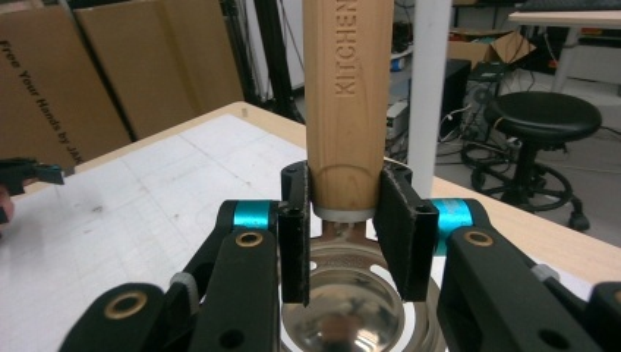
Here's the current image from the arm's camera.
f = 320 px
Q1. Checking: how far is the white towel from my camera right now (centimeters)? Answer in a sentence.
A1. This image doesn't seem to have a white towel in it.

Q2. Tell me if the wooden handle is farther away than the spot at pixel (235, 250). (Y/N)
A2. Y

